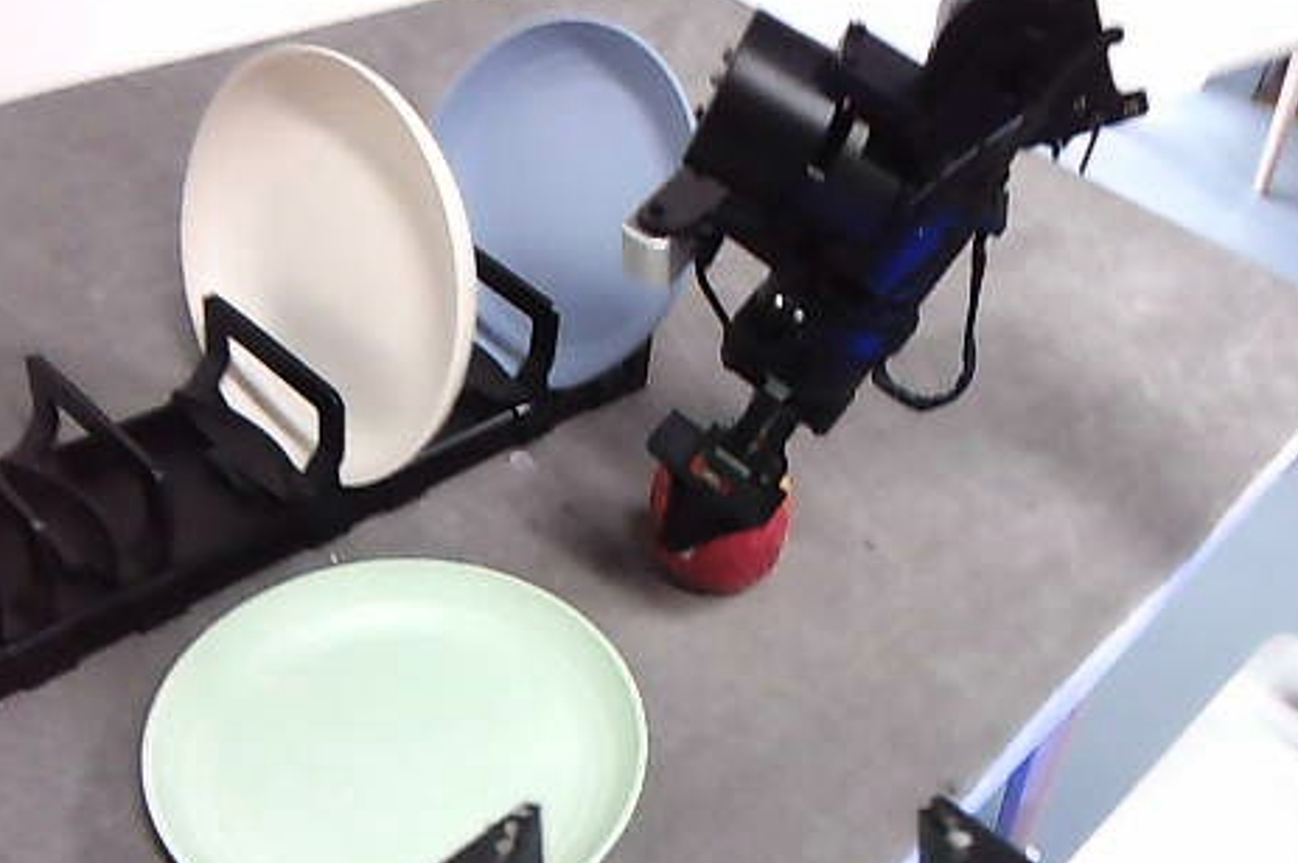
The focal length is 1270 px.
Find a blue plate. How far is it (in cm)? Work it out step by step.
Location: (564, 121)
Edges: (510, 37), (661, 316)
Apparent span = √((661 - 510)² + (316 - 37)²) = 317 px
Real span ≈ 18.1 cm
Distance from the camera = focal length × real span / apparent span = 1270 × 18.1 / 317 = 72.5 cm
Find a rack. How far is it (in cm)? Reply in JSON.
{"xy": [18, 564], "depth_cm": 55.6}
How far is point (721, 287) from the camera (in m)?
0.847
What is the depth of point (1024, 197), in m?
1.007
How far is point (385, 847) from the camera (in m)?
0.510
